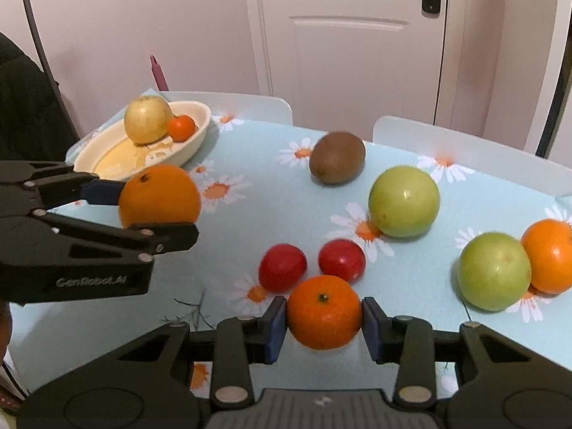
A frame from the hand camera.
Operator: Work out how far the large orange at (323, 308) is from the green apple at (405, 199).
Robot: They're about 12.2 centimetres apart.
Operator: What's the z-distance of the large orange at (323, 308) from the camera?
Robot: I'd estimate 12.5 centimetres.
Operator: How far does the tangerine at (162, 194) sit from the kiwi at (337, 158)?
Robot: Close to 15.9 centimetres.
